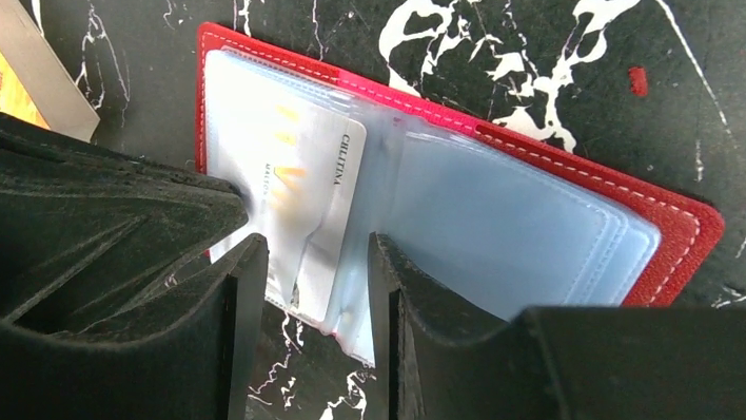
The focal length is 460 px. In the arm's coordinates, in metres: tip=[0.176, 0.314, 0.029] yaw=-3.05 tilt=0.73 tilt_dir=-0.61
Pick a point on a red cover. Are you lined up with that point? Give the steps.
Red cover: pixel (687, 221)
Spot straight below the gripper: (325, 236)
Error right in the image ≈ 0.094 m
Error up in the image ≈ 0.030 m
Image right, in the arm's axes = (cos(yaw), sin(yaw)) = (cos(-3.05), sin(-3.05)) = (-0.996, -0.091)
Image up, in the arm's axes = (-sin(yaw), cos(yaw)) = (0.091, -0.996)
Move = error right × image right + error up × image up = 0.094 × (-0.996, -0.091) + 0.030 × (0.091, -0.996) = (-0.091, -0.038) m
Goal = tip + move = (0.176, 0.314) + (-0.091, -0.038) = (0.085, 0.276) m
Length of the move = √((-0.091)² + (-0.038)²) = 0.099 m
Lined up (within 0.02 m)? 0.099 ≥ 0.02, so no
